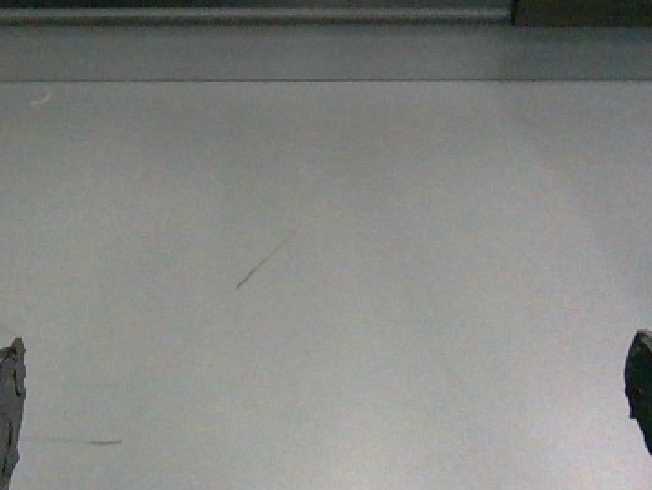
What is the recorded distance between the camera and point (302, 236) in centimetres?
118.9

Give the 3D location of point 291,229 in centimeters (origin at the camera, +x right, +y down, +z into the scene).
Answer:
(-5.8, -2.7, 120.2)

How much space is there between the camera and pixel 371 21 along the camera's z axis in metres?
1.592

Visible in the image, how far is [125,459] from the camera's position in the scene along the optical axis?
81.0 centimetres

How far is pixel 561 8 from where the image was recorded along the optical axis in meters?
1.590

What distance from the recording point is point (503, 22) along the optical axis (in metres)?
1.603

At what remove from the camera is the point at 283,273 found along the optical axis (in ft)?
3.629

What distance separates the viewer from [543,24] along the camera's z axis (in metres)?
1.609

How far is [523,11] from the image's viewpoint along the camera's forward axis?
1.590 meters

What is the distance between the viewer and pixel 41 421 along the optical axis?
33.20 inches

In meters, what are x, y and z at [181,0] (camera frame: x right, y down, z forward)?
(-0.311, -0.529, 1.537)

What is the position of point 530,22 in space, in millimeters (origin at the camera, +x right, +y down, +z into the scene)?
(438, -480, 1604)
